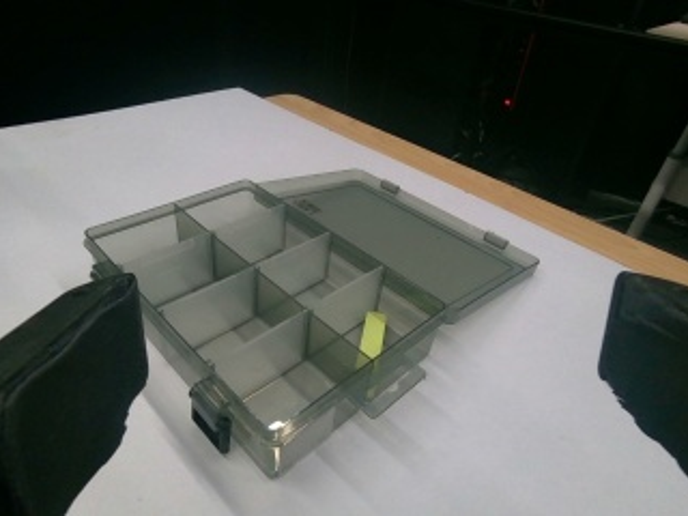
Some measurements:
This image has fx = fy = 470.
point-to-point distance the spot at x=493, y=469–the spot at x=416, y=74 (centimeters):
156
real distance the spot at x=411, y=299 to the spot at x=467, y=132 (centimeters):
160
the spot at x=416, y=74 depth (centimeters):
160
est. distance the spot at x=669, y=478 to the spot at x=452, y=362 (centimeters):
12
